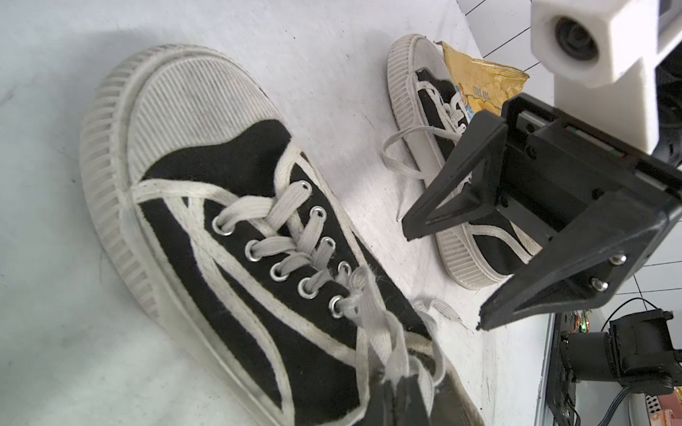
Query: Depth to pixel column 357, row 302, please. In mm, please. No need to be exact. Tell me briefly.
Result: 137 millimetres or so.
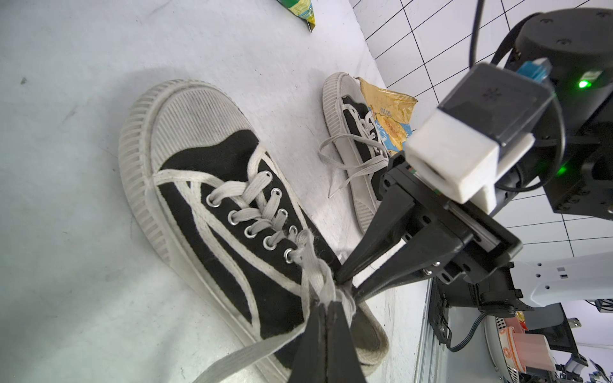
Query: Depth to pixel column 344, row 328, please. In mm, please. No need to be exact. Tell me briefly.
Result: 71 millimetres or so.
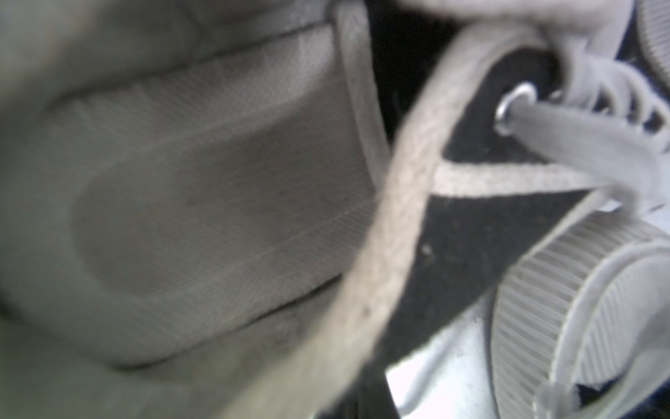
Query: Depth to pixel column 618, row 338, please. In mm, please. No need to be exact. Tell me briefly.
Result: 77 millimetres or so.
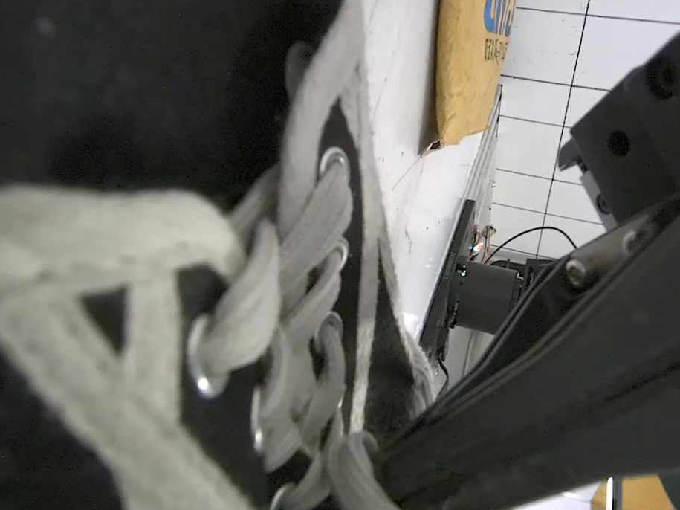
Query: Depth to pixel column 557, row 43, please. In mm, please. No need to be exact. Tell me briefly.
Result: 564 millimetres or so.
